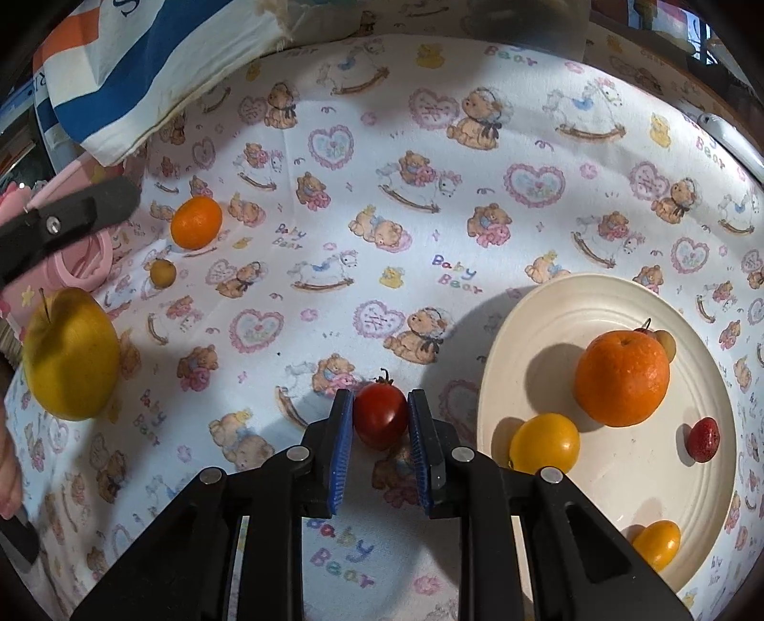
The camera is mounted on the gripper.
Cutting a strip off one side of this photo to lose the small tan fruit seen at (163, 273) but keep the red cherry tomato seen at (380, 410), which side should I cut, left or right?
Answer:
Left.
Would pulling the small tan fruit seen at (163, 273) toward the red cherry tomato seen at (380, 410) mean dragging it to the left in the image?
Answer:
No.
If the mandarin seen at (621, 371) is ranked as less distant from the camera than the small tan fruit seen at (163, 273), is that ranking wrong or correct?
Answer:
Correct.
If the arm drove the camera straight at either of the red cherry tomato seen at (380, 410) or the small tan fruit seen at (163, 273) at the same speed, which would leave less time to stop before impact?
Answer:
The red cherry tomato.
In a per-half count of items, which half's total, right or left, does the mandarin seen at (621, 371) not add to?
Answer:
Left.
